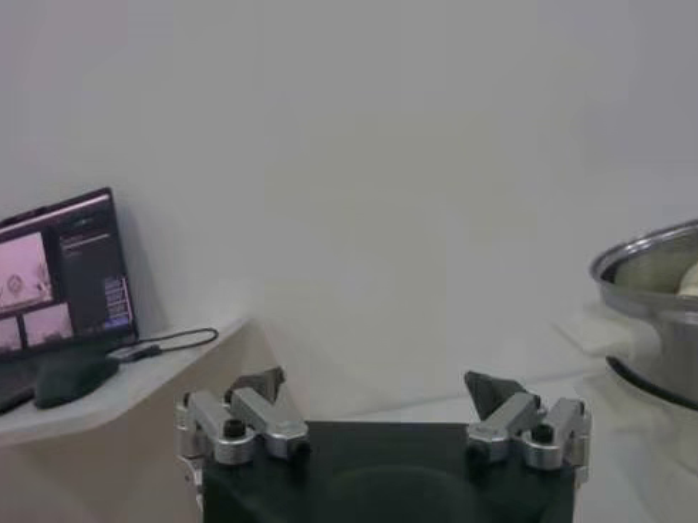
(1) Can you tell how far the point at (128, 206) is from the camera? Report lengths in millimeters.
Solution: About 845 millimeters
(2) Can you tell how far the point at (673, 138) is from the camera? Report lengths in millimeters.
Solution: About 615 millimeters
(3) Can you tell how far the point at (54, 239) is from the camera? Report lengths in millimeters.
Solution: About 860 millimeters
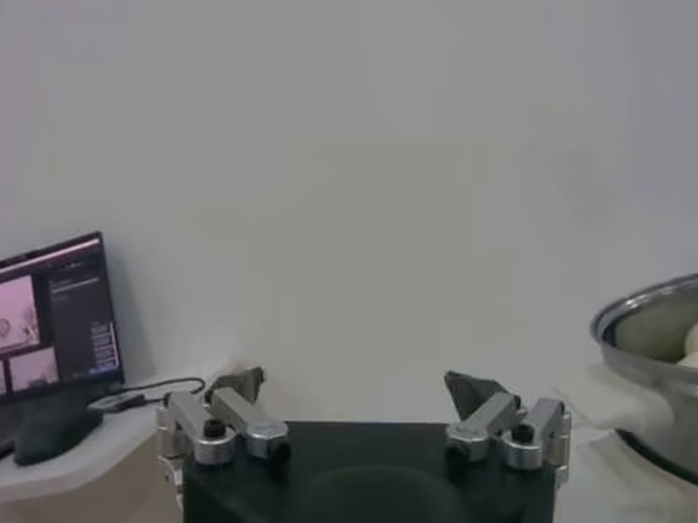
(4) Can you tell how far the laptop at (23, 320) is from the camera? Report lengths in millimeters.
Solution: About 840 millimeters
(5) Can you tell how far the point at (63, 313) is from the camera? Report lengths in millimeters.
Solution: About 817 millimeters
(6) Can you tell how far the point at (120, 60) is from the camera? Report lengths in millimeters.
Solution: About 831 millimeters
